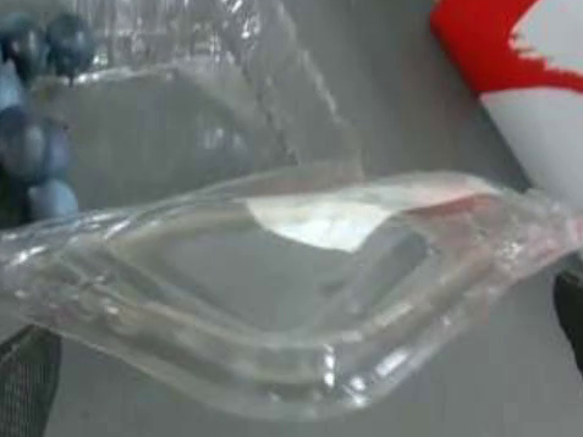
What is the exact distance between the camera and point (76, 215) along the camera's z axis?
20.6cm

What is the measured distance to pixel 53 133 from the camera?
0.650 ft

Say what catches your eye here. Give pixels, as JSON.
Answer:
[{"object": "clear takeout container", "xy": [97, 97]}]

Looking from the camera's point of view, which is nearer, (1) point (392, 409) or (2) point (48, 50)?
(2) point (48, 50)

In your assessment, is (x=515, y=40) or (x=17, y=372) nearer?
(x=17, y=372)

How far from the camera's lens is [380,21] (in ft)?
1.491

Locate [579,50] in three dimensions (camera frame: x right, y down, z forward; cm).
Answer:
(19.9, -8.7, 43.0)

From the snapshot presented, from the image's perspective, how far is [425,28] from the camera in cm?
49.7

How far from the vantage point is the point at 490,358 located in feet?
1.107

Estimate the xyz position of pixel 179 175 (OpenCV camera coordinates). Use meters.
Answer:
(-0.049, -0.014, 0.257)

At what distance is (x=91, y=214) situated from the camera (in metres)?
0.211

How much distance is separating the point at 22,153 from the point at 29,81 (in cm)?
4.3

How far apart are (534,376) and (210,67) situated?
0.756 feet

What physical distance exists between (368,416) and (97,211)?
0.133 metres

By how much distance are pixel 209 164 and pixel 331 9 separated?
182mm

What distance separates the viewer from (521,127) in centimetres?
47.3

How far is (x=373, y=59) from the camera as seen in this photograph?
1.370 feet

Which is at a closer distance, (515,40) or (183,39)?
(183,39)
